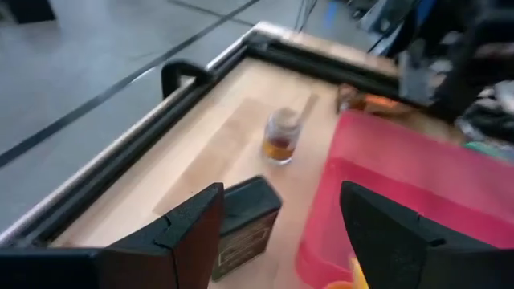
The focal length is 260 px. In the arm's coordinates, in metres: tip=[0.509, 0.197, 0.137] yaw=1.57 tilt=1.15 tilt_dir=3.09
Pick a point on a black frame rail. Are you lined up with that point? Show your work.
Black frame rail: pixel (34, 233)
Spot straight below the gripper: below the image
Gap right in the image ~ -0.179 m
Gap up in the image ~ 0.035 m
Image right, in the arm's axes = (cos(yaw), sin(yaw)) = (cos(1.57), sin(1.57)) = (0.001, 1.000)
Image up, in the arm's axes = (-sin(yaw), cos(yaw)) = (-1.000, 0.001)
Move = gap right * image right + gap up * image up = -0.179 * (0.001, 1.000) + 0.035 * (-1.000, 0.001) = (-0.035, -0.179) m
Goal = tip + move = (0.509, 0.197) + (-0.035, -0.179) = (0.474, 0.018) m
Distance to move = sqrt((-0.035)**2 + (-0.179)**2) = 0.182 m
Lined up (within 0.02 m)? 0.182 >= 0.02, so no
